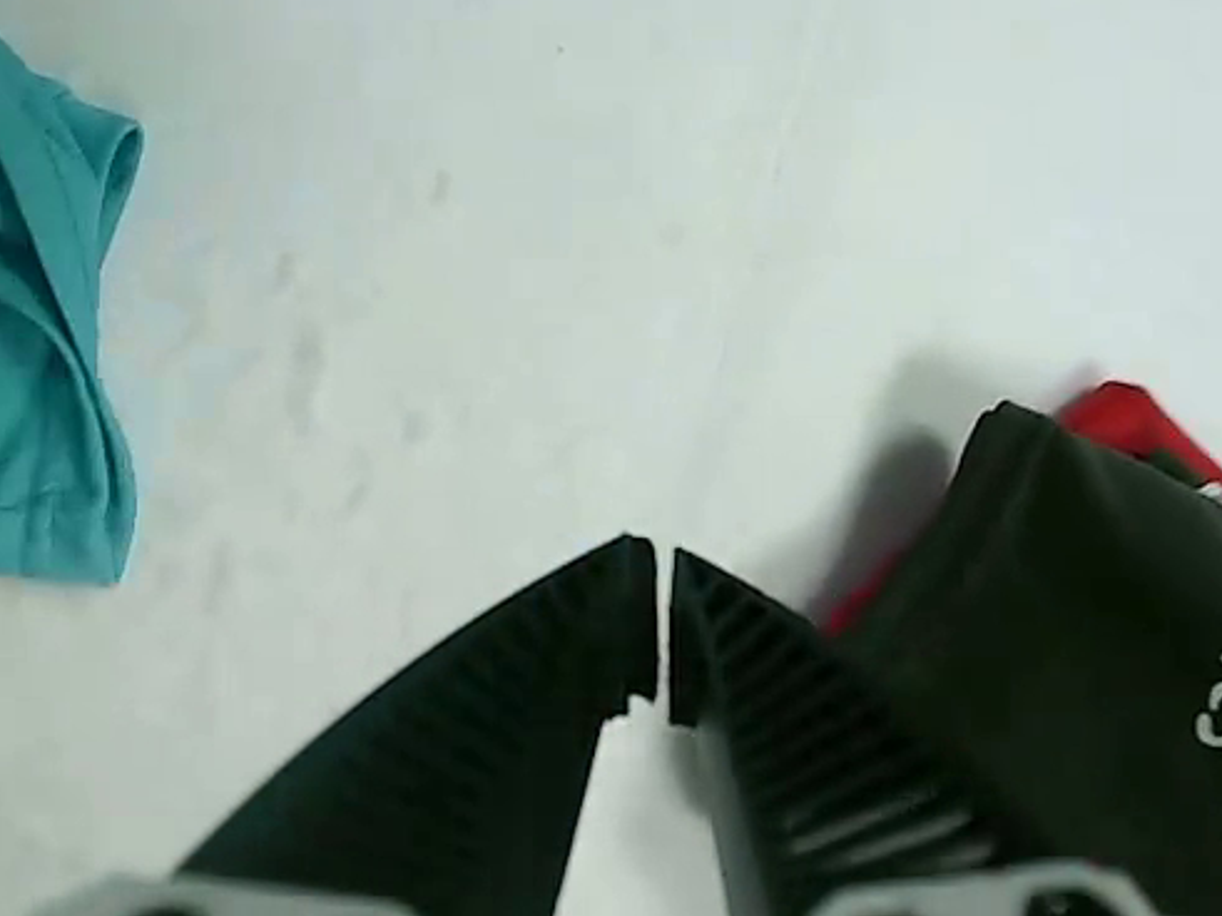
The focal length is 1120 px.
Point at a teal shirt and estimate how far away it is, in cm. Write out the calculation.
Location: (13, 170)
Opposite edges: (18, 60), (18, 573)
Size in the image = 573 - 60 = 513 px
Real size ~ 11.5 cm
Distance = focal length * real size / size in the image = 1120 * 11.5 / 513 = 25.1 cm
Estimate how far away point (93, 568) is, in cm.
26.3
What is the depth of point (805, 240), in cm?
31.5
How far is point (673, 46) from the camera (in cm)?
30.8
